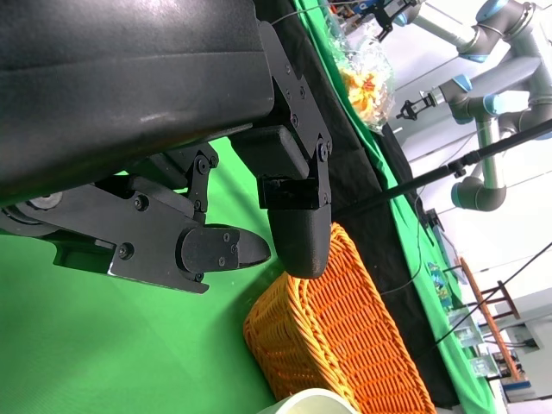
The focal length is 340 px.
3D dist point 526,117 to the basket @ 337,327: 1.311 m
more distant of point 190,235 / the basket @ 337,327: the basket @ 337,327
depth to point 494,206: 1.199 m
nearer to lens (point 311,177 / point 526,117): point 311,177
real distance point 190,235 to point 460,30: 1.353 m
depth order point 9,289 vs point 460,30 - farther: point 460,30
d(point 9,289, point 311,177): 0.172 m
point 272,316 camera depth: 0.290 m
